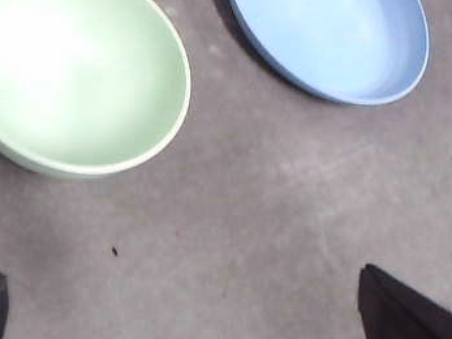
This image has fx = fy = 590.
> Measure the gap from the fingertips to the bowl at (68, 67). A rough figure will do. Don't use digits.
twenty-eight centimetres
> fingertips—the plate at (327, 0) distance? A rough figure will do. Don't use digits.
forty-five centimetres
